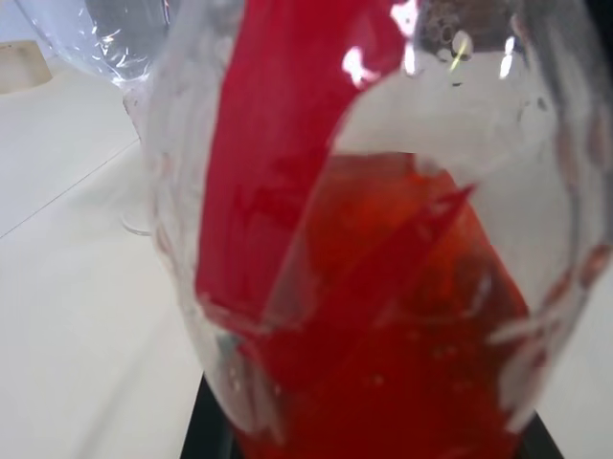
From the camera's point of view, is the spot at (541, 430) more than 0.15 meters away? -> No
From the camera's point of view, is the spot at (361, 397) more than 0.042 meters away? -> Yes
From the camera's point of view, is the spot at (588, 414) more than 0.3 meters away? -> No
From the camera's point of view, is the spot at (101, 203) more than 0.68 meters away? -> No
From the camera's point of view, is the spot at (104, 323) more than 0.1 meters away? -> Yes
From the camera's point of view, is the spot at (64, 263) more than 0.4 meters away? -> No
